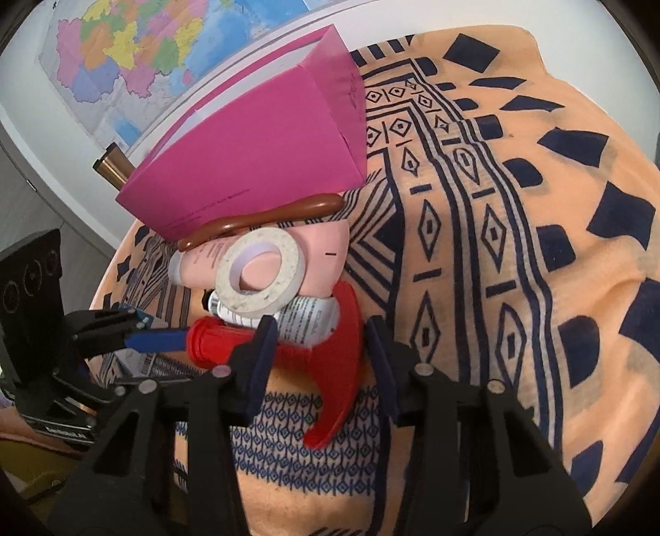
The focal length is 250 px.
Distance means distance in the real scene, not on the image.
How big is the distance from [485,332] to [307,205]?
0.466 feet

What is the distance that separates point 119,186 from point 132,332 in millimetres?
509

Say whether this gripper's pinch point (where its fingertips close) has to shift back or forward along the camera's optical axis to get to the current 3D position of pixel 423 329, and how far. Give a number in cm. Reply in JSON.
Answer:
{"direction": "back", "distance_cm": 1.9}

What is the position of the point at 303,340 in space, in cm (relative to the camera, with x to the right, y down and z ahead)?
(-0.8, 4.2, 12.7)

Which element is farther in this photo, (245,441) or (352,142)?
(352,142)

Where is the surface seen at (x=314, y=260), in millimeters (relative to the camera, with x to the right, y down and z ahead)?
(-3, 1, 156)

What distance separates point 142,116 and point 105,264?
110.7 cm

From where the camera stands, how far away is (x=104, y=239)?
109.2 cm

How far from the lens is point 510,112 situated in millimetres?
156

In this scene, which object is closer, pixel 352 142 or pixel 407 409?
pixel 407 409

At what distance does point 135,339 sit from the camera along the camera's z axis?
0.136 m

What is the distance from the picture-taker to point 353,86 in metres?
0.226

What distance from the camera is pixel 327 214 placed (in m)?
0.183

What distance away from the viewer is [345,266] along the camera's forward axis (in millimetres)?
154

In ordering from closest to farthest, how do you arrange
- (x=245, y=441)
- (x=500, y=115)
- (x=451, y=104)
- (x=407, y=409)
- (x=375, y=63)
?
(x=407, y=409), (x=245, y=441), (x=500, y=115), (x=451, y=104), (x=375, y=63)

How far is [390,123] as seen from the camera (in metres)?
0.228

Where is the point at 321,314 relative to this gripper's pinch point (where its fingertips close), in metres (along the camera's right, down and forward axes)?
(-0.001, -0.007, 0.003)

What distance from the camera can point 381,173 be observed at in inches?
7.45

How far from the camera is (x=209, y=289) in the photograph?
188mm

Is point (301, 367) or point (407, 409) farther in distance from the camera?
point (301, 367)

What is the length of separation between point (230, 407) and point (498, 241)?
0.471 feet

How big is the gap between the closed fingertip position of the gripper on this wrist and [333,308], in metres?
0.012

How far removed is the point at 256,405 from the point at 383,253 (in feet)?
0.351

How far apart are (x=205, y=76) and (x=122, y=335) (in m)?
0.465

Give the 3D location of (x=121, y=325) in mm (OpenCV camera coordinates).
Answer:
(-149, 50, 142)

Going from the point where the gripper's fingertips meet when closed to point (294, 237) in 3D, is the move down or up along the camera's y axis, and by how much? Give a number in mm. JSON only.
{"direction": "up", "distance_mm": 51}

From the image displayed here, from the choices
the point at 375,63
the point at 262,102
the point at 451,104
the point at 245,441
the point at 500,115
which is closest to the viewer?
the point at 245,441
